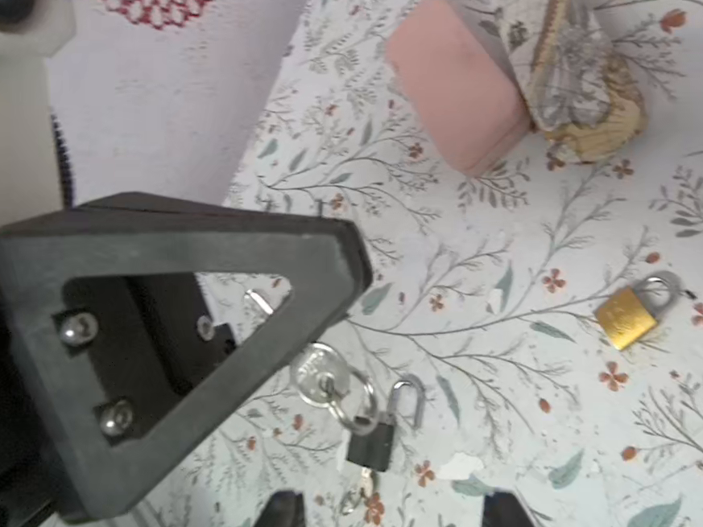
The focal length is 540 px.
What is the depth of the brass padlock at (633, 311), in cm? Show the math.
Real span ≈ 4.6 cm
Endpoints: (605, 332), (678, 280)
Span in pixels = sqrt((678 - 605)^2 + (332 - 280)^2) = 90 px
Distance = focal length * real span / span in pixels = 540 * 4.6 / 90 = 27.6 cm
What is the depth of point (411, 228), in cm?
42.2
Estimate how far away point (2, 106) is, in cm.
14.1
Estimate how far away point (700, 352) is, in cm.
27.0
